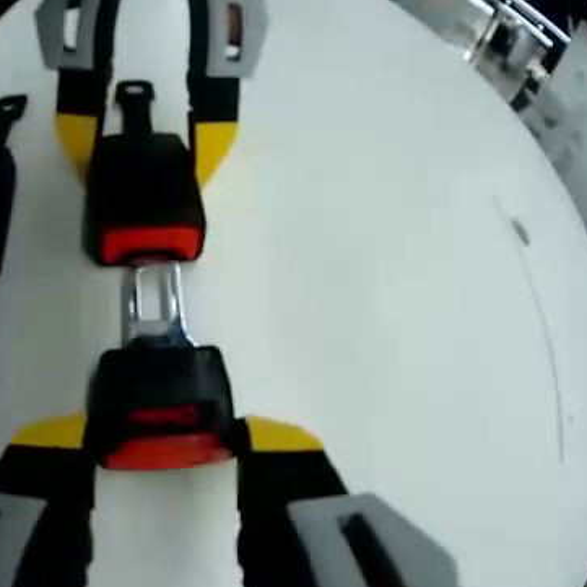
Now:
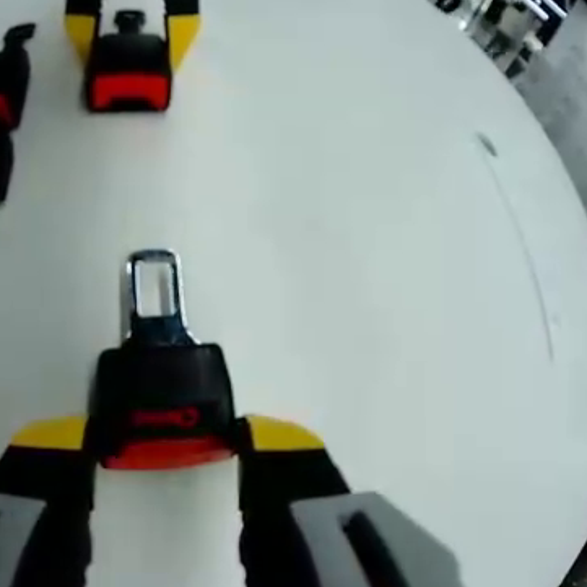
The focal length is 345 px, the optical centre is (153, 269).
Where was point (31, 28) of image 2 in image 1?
[22, 103]
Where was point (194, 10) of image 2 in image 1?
[232, 116]
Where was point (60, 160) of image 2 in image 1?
[56, 330]
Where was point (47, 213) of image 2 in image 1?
[43, 410]
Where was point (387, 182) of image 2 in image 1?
[433, 326]
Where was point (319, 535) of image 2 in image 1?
on the gripper
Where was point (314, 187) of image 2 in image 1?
[359, 356]
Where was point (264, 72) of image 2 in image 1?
[304, 179]
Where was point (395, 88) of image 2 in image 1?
[438, 178]
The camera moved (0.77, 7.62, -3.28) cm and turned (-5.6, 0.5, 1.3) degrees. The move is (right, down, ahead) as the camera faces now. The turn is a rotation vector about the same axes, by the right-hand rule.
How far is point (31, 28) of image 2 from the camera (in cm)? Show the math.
In image 1: (22, 103)
Lens distortion: too large to triangulate
Depth by eye ≈ 24.3 cm
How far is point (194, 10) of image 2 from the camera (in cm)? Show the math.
In image 1: (232, 116)
Lens distortion: too large to triangulate
Depth by eye ≈ 17.1 cm
